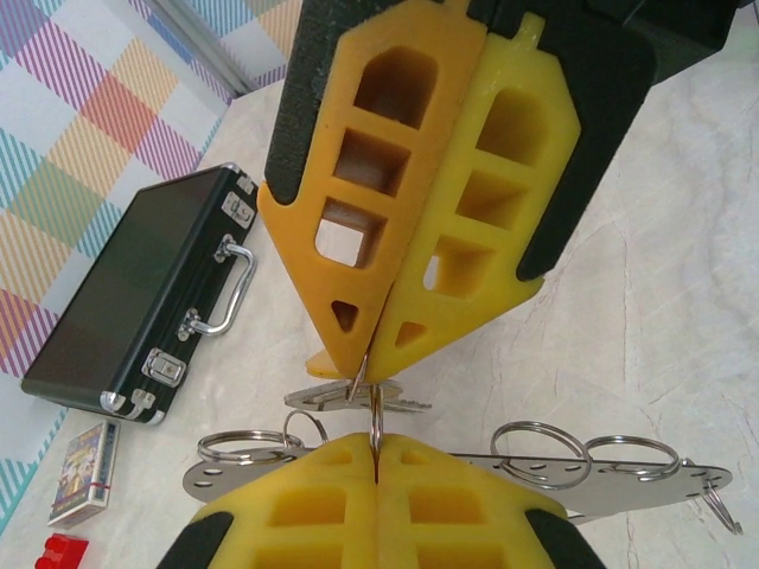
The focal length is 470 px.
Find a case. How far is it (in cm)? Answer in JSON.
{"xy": [116, 352], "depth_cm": 44.6}
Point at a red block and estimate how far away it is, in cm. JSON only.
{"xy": [64, 550], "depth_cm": 41.4}
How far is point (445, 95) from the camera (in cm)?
6.9
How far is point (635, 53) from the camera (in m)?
0.071
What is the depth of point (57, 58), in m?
0.635
